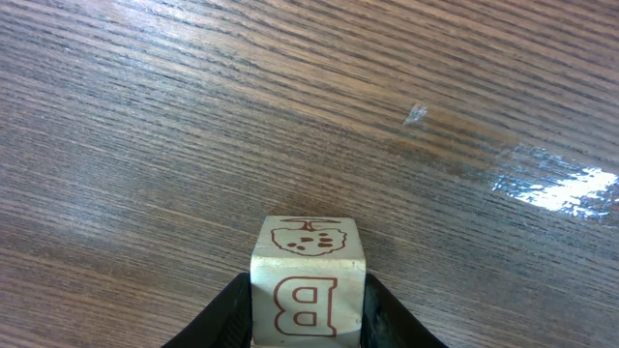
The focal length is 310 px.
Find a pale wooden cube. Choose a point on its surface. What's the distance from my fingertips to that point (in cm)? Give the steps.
Where the fingertips would meet: pixel (305, 288), depth ≈ 9.5 cm
Pale wooden cube: pixel (308, 260), depth ≈ 8.2 cm
Forward = object depth - fingertip depth = 8.2 - 9.5 = -1.3 cm
Right of the fingertips ≈ 0.1 cm
Down from the fingertips ≈ -1.2 cm
Total distance = √(forward² + right² + down²) = √((-1.3)² + 0.1² + (-1.2)²) = 1.8 cm
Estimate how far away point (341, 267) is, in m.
0.081
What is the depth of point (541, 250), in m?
0.110
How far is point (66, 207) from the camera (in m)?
0.111
